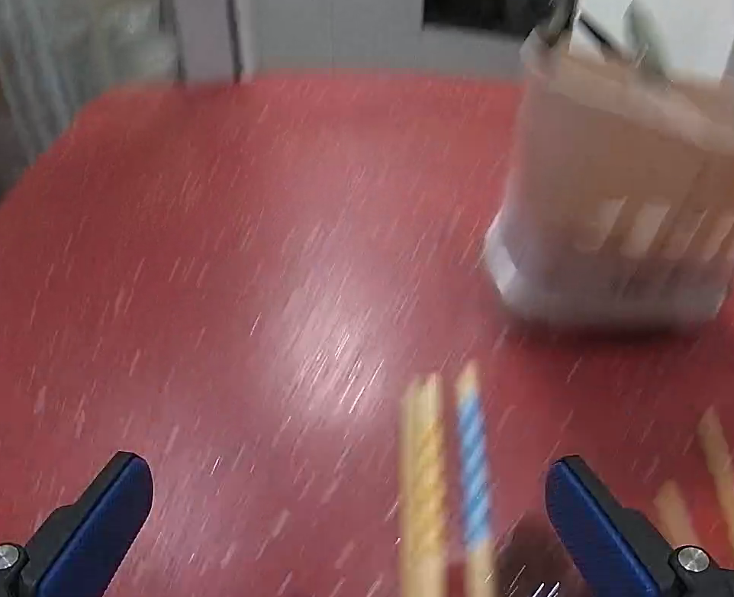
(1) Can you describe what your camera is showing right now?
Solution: A blurry view of a red table with light streaks shows several thin sticks lying near your two blue-and-black gripper fingers, with a pale container with slots in its side standing at the upper right.
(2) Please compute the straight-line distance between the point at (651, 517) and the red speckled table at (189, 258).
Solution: 29.7 cm.
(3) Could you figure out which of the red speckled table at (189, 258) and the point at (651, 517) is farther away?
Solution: The red speckled table at (189, 258).
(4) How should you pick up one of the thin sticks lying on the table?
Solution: Line your fingers up on either side of a single stick and close gently around its middle so it doesn't roll or get dragged against its neighbours.
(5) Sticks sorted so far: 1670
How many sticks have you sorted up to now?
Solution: You have sorted 1670 sticks so far.
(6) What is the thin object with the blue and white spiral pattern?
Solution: It is a slim stick, like a chopstick, with a blue and white spiral pattern along part of its length.
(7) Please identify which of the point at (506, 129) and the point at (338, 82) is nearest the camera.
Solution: The point at (506, 129).
